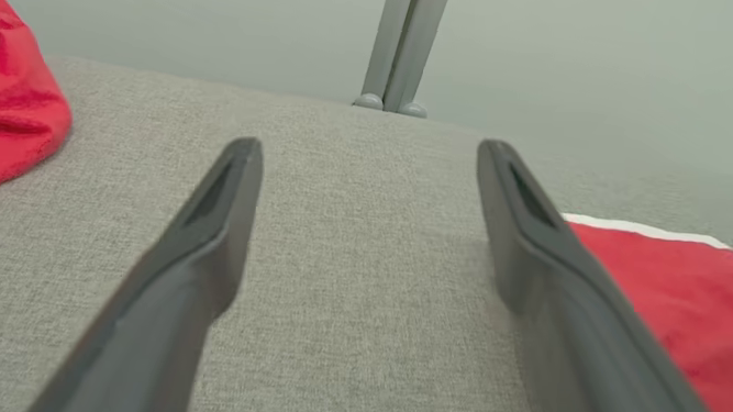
<question>Tell me how far it is between the point at (348, 127) and the point at (322, 345). Measure in cm.</question>
<answer>Best guess: 19.8 centimetres.</answer>
<question>The point at (322, 345) nearer to the lens than the point at (674, 113)? Write 1 for yes and 0 for no.</question>
<answer>1</answer>
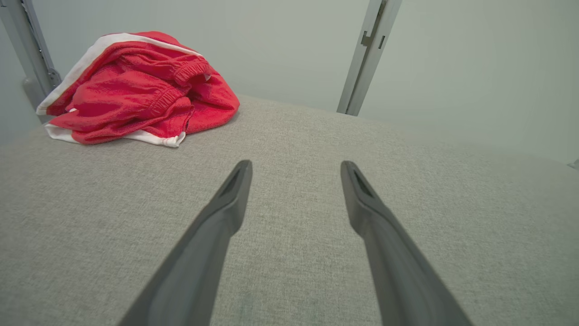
<question>Tell me how far it is between the point at (177, 281) and the point at (52, 209). Measure in cm.</question>
<answer>Best guess: 21.8 centimetres.</answer>
<question>The point at (376, 53) nearer to the lens than the point at (144, 111)? Write 1 for yes and 0 for no.</question>
<answer>0</answer>
